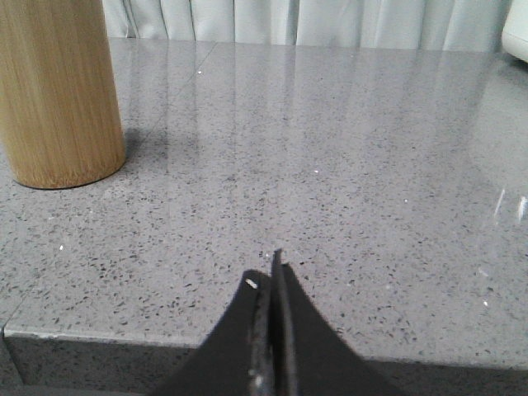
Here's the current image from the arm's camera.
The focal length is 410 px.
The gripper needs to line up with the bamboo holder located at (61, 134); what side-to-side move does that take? 0.133 m to the left
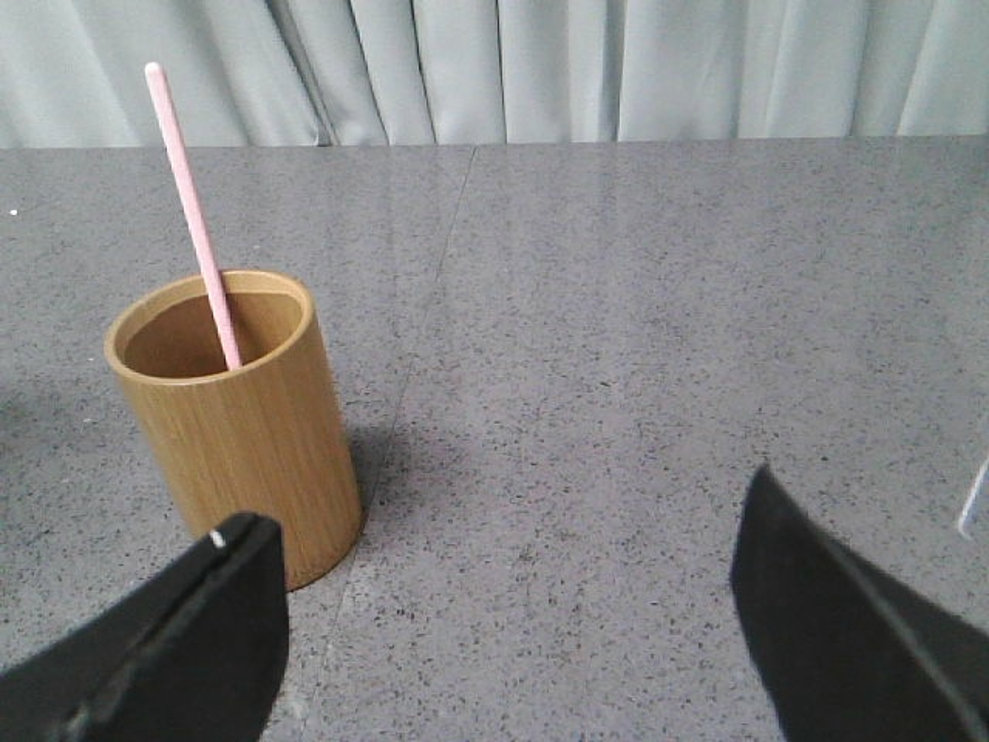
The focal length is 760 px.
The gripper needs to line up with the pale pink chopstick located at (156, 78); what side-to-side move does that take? 0.141 m to the left
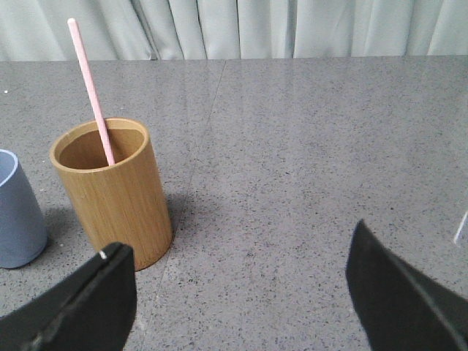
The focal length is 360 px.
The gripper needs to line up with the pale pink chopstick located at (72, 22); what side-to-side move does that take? 0.140 m to the left
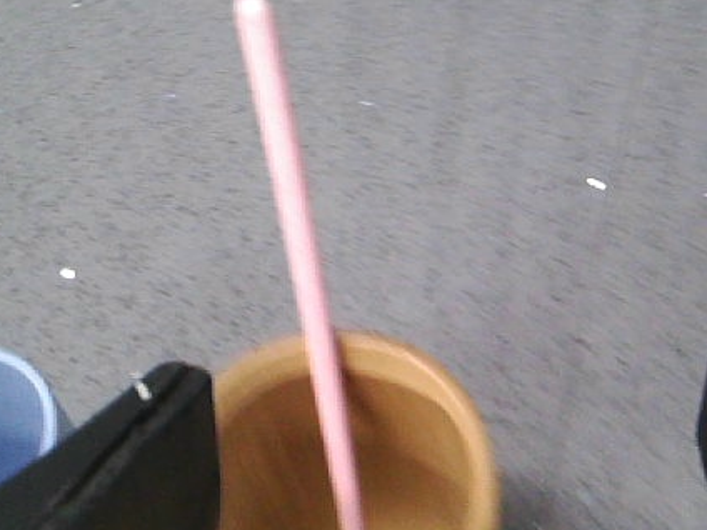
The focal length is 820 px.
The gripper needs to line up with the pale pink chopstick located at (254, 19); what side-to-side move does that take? 0.046 m to the left
